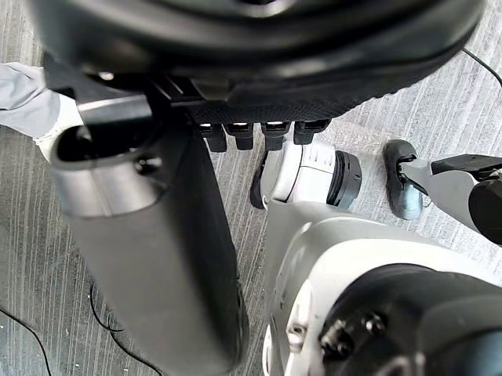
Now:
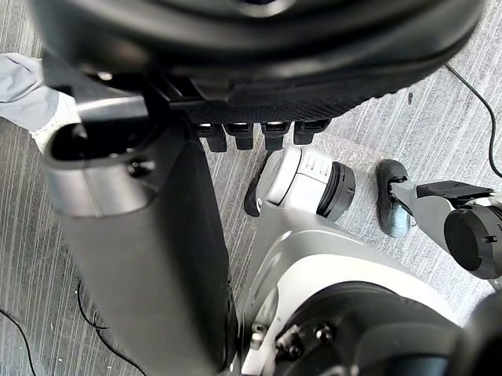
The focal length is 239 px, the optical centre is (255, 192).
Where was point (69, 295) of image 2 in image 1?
[82, 300]
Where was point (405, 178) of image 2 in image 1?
[415, 157]
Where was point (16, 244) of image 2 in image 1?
[27, 252]
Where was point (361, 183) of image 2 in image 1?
[368, 167]
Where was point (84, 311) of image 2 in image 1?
[97, 315]
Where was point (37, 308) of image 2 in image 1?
[52, 315]
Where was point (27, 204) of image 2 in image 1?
[36, 212]
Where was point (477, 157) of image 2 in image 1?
[488, 131]
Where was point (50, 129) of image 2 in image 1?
[54, 135]
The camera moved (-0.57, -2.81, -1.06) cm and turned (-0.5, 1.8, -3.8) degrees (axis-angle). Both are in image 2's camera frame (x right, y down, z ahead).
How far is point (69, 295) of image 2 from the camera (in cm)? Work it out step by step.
In image 1: (82, 300)
Lens distortion: small
With the camera's turn undone = (82, 300) rotated by (0.5, -1.8, 3.8) degrees = (64, 288)
Parallax in y = 288 - 295 = -7 px, too small to triangulate
Depth by eye ~ 79.0 cm
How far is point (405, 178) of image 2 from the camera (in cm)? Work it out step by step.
In image 1: (415, 157)
Lens distortion: small
With the camera's turn undone = (415, 157) rotated by (0.5, -1.8, 3.8) degrees = (406, 166)
Parallax in y = 166 - 178 = -12 px
Pixels from centre = 166 - 192 = -26 px
Depth = (focal length * move down - pixels from centre * move ahead) / parallax = (239 * (-2.81) - (-26) * (-1.06)) / (-12) = (-671.59 - 27.56) / (-12) = -699.15 / (-12) = 58.3 cm
